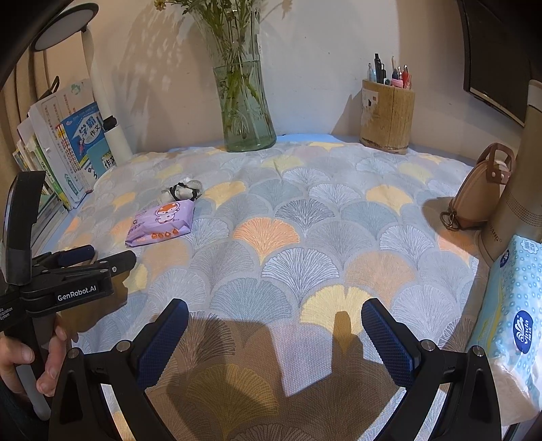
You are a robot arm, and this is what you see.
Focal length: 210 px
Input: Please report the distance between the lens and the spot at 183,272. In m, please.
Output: approximately 0.167 metres
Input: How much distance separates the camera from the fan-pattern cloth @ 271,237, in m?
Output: approximately 0.184 metres
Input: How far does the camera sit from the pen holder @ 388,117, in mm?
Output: approximately 244 millimetres
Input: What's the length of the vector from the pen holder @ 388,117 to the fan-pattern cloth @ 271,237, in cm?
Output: approximately 26.5 centimetres
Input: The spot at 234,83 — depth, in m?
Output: approximately 0.264 metres
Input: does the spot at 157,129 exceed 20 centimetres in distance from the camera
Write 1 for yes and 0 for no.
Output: 1
